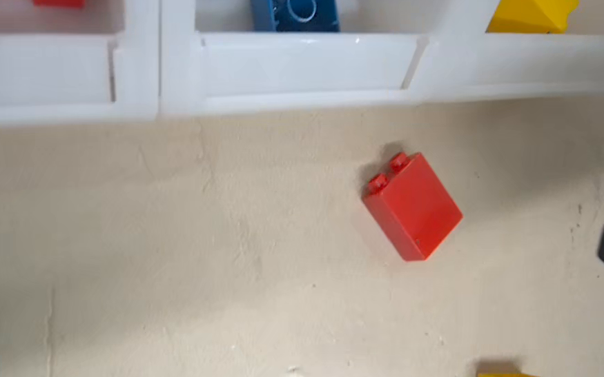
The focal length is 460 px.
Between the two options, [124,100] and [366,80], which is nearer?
[124,100]

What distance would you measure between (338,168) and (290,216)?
34mm

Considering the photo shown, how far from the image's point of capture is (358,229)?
233 mm

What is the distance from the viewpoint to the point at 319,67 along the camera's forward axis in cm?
18.9

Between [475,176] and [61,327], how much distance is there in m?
0.219

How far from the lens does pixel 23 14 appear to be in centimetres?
18.4

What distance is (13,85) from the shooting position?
14.5 cm

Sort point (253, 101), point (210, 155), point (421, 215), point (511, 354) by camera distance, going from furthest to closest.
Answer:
point (511, 354)
point (421, 215)
point (210, 155)
point (253, 101)

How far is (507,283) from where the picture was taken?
26.5 cm

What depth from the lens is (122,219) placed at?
18.8 centimetres

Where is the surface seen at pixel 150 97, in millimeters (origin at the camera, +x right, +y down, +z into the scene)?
(-54, -29, 164)

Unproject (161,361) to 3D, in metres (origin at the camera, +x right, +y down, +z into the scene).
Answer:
(-0.060, 0.068, 0.184)

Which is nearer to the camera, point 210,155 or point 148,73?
point 148,73

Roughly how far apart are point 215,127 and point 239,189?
2.8 cm

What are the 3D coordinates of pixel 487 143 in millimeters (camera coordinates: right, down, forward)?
(100, -21, 274)

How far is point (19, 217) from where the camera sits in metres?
0.172

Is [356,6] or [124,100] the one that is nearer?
[124,100]

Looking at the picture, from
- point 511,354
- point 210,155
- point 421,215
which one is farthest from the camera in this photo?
point 511,354

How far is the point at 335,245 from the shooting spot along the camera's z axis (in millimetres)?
226

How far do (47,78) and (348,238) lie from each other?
0.143 m

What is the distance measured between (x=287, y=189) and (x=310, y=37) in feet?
0.215

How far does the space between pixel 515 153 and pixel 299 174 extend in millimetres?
134

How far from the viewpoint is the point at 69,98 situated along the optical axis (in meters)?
0.154
